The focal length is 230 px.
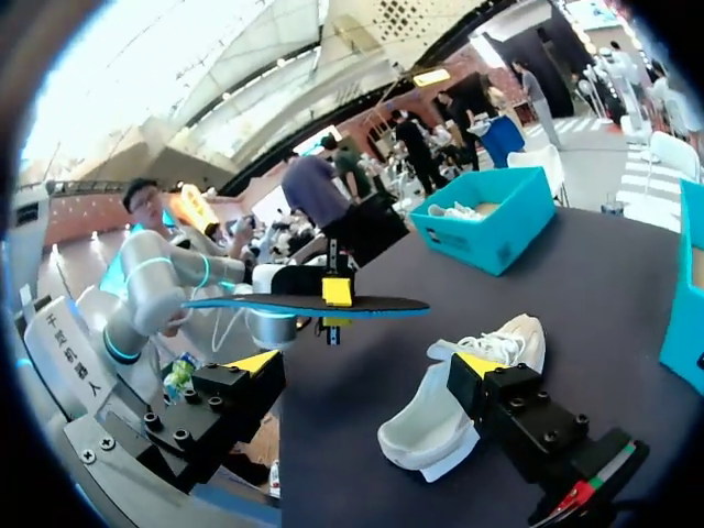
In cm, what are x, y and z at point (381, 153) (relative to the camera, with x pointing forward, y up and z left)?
(649.9, 361.9, -43.4)

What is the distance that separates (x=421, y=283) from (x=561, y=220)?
1.470 feet

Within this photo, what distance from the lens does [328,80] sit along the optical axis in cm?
476.2

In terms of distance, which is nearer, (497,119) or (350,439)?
(350,439)

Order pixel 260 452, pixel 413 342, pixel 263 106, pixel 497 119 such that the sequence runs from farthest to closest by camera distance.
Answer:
1. pixel 263 106
2. pixel 497 119
3. pixel 260 452
4. pixel 413 342

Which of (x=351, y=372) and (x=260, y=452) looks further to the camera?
(x=260, y=452)

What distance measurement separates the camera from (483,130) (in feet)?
7.89

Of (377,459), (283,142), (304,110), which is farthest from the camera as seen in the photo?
(283,142)

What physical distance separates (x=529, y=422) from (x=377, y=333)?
1.789 feet

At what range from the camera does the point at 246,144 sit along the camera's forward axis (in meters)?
5.33

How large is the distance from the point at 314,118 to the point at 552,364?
24.789 ft

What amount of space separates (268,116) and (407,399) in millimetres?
7137

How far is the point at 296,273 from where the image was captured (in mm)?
300

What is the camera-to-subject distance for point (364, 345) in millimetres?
565

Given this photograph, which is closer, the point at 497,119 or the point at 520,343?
the point at 520,343

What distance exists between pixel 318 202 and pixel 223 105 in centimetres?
488.2

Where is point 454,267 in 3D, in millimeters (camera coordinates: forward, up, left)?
(608, 8, -242)

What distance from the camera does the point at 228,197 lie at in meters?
5.89

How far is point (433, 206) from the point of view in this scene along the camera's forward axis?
2.297 feet

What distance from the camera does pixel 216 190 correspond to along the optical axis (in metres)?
5.81

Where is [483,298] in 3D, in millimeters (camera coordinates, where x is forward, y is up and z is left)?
(451, -60, -250)

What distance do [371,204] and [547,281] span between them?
1644 mm

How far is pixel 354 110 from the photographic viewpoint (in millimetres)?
5936
